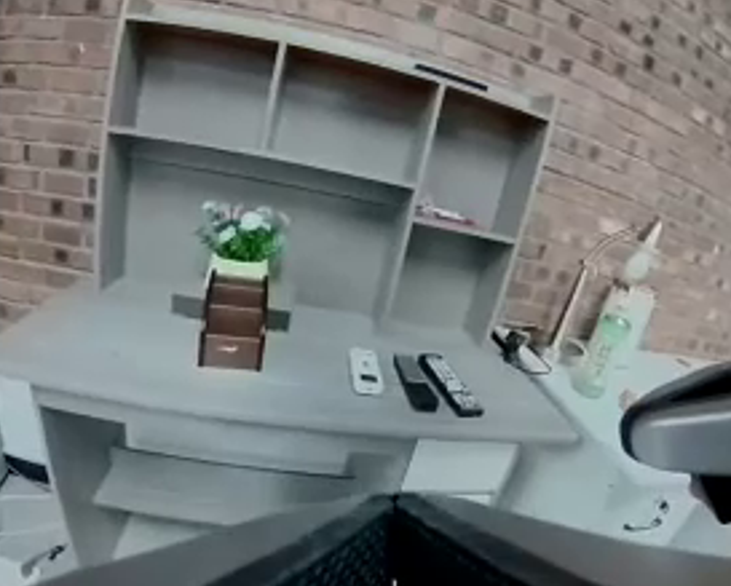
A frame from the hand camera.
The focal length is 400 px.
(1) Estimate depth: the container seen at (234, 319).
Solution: The container seen at (234, 319) is at a depth of 66.0 centimeters.
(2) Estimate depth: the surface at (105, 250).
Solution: The surface at (105, 250) is at a depth of 77.9 centimeters.
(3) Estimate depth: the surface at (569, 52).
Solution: The surface at (569, 52) is at a depth of 86.1 centimeters.
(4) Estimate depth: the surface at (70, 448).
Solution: The surface at (70, 448) is at a depth of 66.7 centimeters.
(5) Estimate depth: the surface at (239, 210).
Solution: The surface at (239, 210) is at a depth of 75.2 centimeters.
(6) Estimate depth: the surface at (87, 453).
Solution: The surface at (87, 453) is at a depth of 74.5 centimeters.
